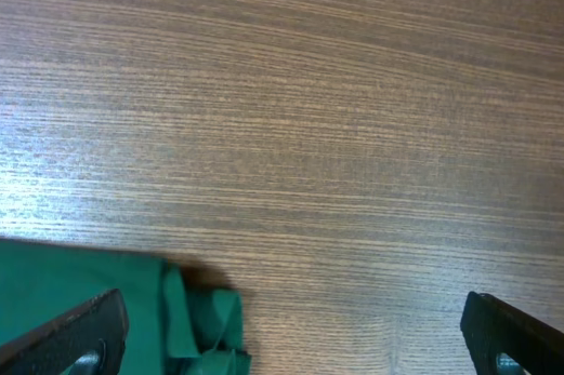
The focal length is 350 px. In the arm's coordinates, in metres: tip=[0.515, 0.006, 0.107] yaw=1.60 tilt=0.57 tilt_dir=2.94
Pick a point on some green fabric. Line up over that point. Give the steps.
Green fabric: at (26, 281)
Where the gripper would land: (276, 261)
Error right in the picture ≈ -0.138 m
Error up in the picture ≈ -0.010 m
Picture right, in the arm's axes = (cos(yaw), sin(yaw)) = (cos(1.60), sin(1.60)) = (-0.029, 1.000)
Picture up, in the arm's axes = (-sin(yaw), cos(yaw)) = (-1.000, -0.029)
Move = error right × picture right + error up × picture up = -0.138 × (-0.029, 1.000) + (-0.010) × (-1.000, -0.029) = (0.014, -0.138) m
Target = tip + move = (0.515, 0.006) + (0.014, -0.138) = (0.529, -0.132) m
Length of the move = √(0.014² + (-0.138)²) = 0.139 m
Lined up to begin with (within 0.02 m)? 0.139 ≥ 0.02, so no
